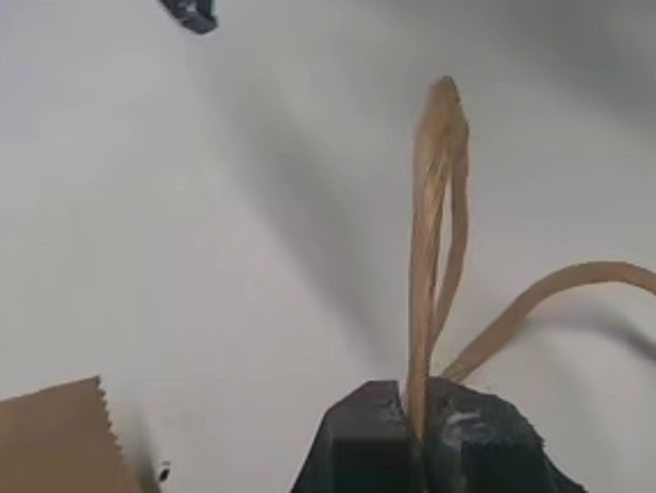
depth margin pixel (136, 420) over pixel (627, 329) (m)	0.06
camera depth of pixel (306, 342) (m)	0.20
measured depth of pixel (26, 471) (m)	0.17
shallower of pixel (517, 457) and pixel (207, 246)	pixel (517, 457)
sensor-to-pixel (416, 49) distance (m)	0.25
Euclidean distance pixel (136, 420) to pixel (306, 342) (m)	0.05
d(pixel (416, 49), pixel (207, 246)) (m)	0.08
